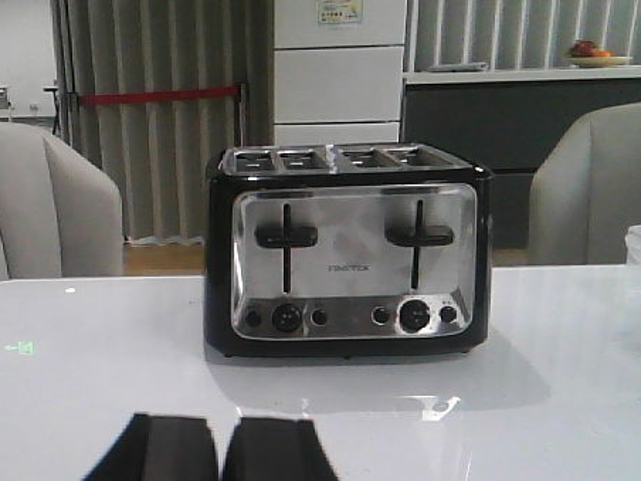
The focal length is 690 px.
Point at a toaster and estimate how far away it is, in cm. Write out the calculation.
Position in the image: (350, 249)
Opposite edges: (206, 249), (489, 249)
Span in the image = 489 - 206 = 283 px
Actual span ≈ 25.3 cm
Depth = focal length * actual span / span in the image = 690 * 25.3 / 283 = 61.7 cm
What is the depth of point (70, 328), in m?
0.77
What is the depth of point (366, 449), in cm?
50.7
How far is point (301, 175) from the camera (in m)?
0.61
